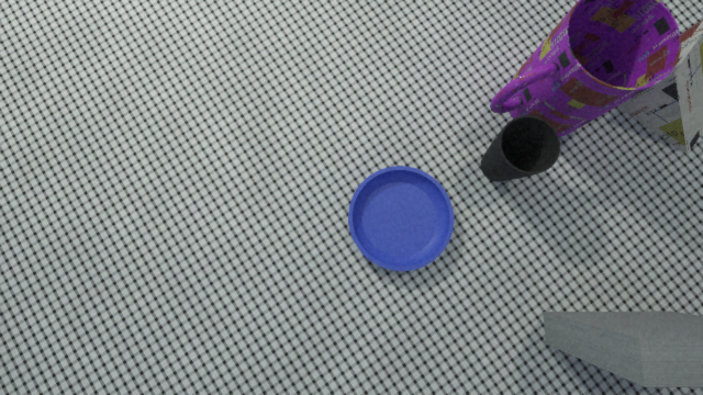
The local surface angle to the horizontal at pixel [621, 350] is 90°.
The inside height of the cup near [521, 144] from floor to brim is 6.5 cm.
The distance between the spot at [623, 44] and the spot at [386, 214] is 24.8 cm.
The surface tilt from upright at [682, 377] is 90°.
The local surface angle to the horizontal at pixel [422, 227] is 0°.
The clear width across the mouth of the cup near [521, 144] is 4.5 cm.
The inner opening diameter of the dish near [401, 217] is 8.9 cm.
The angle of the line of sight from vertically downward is 9°.
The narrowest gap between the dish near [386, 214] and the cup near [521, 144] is 4.3 cm.
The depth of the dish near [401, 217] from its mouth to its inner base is 1.2 cm.
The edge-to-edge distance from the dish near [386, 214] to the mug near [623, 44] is 7.8 cm.
